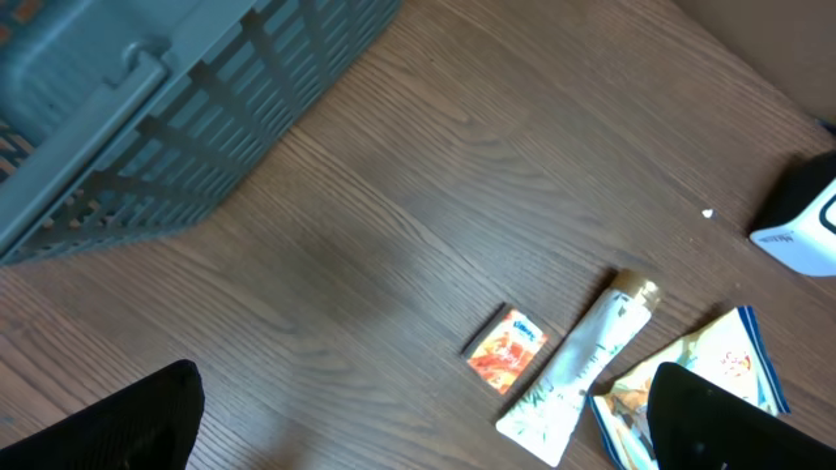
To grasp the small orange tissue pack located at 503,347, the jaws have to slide right.
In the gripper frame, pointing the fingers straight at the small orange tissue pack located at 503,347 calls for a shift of 83 mm right and 214 mm down.
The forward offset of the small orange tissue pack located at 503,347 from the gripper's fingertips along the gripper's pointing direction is 261 mm.
